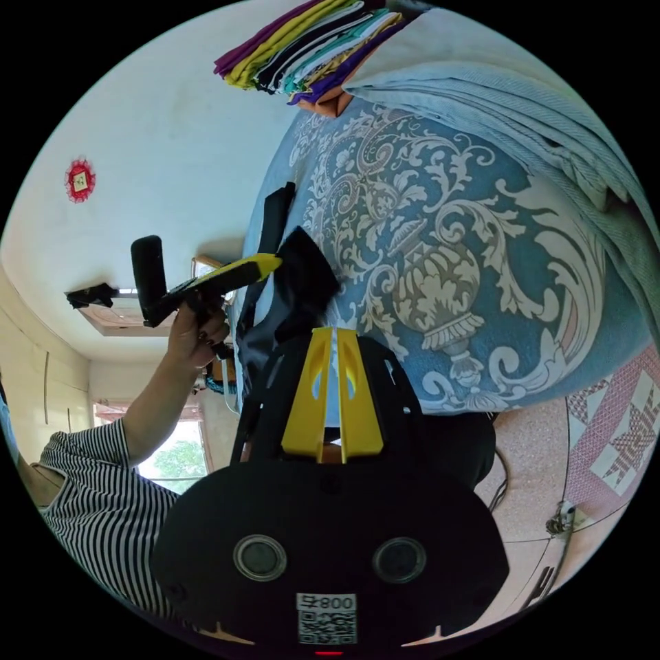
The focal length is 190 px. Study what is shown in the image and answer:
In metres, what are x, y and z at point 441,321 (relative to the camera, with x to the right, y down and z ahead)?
(0.067, -0.010, 0.109)

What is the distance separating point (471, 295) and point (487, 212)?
0.054m

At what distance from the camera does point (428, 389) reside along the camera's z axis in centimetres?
11.6

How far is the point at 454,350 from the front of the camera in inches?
4.00

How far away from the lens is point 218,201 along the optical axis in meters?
0.659

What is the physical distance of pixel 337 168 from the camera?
8.28 inches

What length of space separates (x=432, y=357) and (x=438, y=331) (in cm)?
1.7

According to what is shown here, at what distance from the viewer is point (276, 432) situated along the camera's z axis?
6.3 centimetres

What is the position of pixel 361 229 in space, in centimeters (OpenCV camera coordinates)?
(2.8, -10.9, 17.7)

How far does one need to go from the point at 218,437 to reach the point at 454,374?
10.757ft

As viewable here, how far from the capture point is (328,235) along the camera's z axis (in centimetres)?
23.1

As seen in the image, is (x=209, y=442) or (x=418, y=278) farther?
(x=209, y=442)

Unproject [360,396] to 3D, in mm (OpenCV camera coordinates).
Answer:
(11, 25, 78)

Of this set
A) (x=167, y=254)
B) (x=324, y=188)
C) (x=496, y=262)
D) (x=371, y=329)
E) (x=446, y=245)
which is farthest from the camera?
(x=167, y=254)

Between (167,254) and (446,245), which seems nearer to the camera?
(446,245)

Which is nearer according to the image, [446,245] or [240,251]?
[446,245]

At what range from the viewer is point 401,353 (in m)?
0.133

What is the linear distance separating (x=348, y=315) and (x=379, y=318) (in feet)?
0.135

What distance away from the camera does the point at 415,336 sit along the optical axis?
124mm

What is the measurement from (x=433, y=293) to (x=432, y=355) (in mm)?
40

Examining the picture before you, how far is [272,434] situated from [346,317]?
14.5cm

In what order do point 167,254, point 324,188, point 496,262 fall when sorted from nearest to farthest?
1. point 496,262
2. point 324,188
3. point 167,254

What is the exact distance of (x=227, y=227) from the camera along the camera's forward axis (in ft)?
2.668
